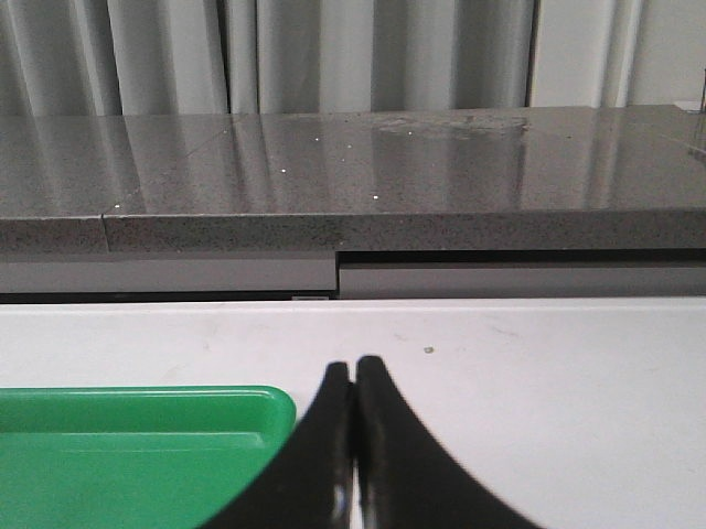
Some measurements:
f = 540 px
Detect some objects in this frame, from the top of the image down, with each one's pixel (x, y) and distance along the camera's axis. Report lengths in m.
- gray curtain: [57, 56], 1.089 m
- green plastic tray: [71, 457], 0.373 m

